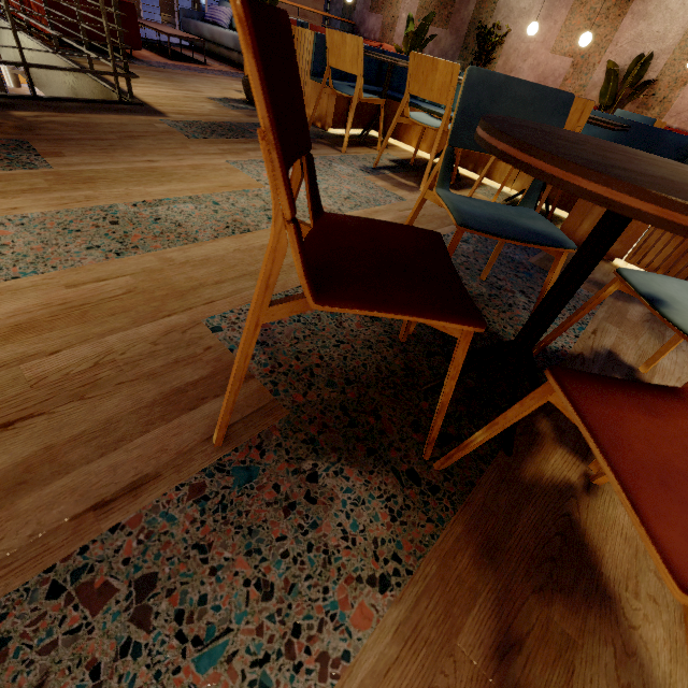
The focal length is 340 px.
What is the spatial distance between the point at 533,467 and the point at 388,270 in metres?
0.76

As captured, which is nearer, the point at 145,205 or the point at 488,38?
the point at 145,205

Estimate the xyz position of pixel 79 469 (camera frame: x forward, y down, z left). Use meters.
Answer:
(0.78, 0.29, 0.60)

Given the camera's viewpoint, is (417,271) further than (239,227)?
No

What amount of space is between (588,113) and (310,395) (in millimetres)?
2446

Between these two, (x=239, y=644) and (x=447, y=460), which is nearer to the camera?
(x=239, y=644)

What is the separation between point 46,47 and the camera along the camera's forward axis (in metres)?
4.09

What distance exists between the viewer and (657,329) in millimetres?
1908

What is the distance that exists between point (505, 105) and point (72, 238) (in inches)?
72.0

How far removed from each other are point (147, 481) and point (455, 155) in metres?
3.73

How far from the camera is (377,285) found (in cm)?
74

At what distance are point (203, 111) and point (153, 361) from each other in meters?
3.47

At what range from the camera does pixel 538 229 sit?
4.15 feet

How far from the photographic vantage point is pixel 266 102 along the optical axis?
454 mm

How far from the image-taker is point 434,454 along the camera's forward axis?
39.7 inches

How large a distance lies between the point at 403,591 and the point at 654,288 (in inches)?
44.8

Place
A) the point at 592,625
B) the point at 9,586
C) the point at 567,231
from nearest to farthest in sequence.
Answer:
the point at 9,586 < the point at 592,625 < the point at 567,231

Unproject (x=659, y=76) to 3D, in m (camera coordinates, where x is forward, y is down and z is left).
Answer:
(6.12, -4.75, -5.61)

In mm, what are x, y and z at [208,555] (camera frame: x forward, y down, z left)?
(713, 438, 282)

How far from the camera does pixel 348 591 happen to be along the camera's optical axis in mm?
716

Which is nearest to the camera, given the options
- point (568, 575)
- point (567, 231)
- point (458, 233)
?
point (568, 575)

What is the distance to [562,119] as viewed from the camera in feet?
4.44

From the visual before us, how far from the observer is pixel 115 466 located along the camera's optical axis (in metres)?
0.80
